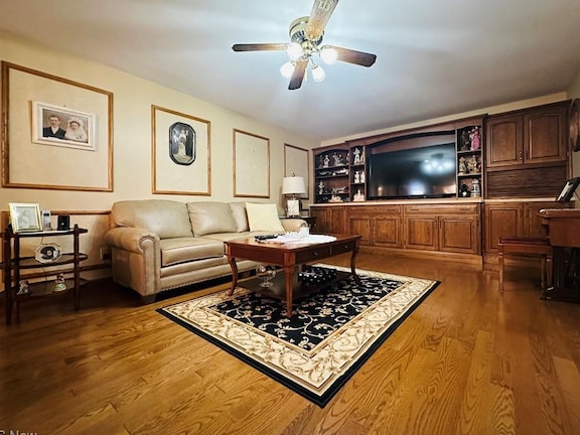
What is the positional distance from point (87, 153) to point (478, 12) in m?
3.72

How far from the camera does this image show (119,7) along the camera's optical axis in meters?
1.93

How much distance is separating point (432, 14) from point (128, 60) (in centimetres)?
287

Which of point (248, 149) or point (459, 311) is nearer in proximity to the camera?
point (459, 311)

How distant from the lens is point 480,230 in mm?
3525

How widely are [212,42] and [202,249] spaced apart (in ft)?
6.28

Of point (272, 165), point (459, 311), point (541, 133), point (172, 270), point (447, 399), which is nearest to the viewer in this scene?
point (447, 399)

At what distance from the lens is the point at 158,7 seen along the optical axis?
192 centimetres

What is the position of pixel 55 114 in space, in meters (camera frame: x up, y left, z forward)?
(0.99, 2.22, 2.52)

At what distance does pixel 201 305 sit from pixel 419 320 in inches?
65.0

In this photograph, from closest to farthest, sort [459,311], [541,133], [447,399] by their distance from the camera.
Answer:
[447,399] < [459,311] < [541,133]

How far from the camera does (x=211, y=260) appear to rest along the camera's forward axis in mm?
2672

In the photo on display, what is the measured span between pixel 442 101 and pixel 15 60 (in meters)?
4.74

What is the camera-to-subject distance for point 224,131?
12.9 feet

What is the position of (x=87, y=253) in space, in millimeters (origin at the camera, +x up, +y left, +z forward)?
(-358, 2070, 2750)

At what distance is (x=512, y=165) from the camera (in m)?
3.56

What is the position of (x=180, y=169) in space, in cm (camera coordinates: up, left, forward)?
(64, 145, 350)

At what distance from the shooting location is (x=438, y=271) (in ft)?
10.5

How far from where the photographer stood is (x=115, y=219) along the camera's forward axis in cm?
275

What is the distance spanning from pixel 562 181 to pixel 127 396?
16.3ft

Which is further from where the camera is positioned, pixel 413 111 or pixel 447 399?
pixel 413 111

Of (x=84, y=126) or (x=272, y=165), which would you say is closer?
(x=84, y=126)

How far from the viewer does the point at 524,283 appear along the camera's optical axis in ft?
8.65
